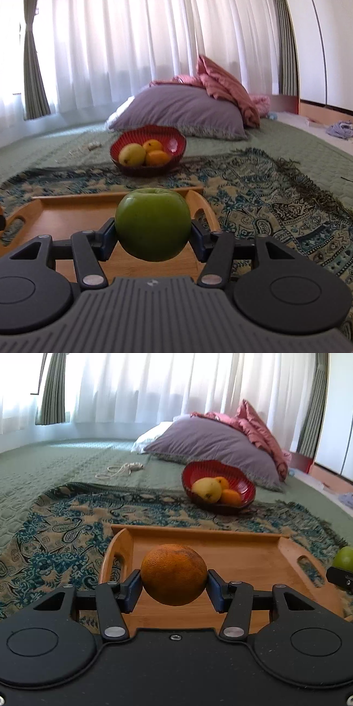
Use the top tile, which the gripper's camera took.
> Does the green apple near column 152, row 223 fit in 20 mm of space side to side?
No
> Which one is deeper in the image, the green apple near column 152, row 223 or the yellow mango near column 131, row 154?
The yellow mango
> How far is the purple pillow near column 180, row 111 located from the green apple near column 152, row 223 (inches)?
33.2 in
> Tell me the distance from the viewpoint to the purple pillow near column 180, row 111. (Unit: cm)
88.6 cm
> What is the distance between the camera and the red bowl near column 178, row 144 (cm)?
57.1 cm
